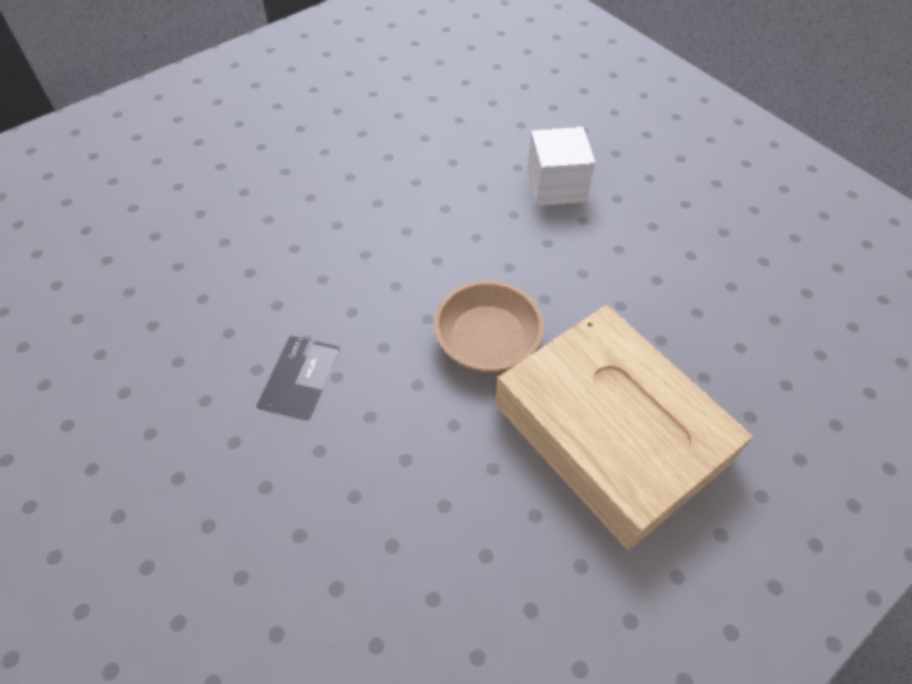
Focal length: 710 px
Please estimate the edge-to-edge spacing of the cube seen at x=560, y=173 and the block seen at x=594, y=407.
18cm.
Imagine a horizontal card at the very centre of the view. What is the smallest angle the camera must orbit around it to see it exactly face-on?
34°.
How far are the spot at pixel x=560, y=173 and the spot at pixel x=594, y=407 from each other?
29cm.
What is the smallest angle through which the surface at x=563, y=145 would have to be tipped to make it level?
0°.
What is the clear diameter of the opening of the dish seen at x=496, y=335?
10cm.
